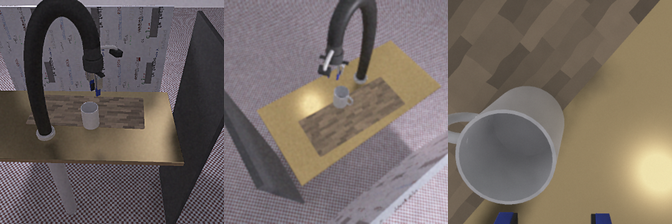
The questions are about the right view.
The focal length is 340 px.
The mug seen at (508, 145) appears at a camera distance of 16.1 inches.
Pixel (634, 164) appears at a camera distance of 16.1 inches.
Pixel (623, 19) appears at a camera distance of 14.5 inches.
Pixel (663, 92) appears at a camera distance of 15.2 inches.
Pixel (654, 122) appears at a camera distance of 15.5 inches.
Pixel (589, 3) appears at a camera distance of 14.5 inches.
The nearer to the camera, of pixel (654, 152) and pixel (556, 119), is pixel (556, 119).
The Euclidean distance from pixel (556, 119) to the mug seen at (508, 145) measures 3.6 inches.
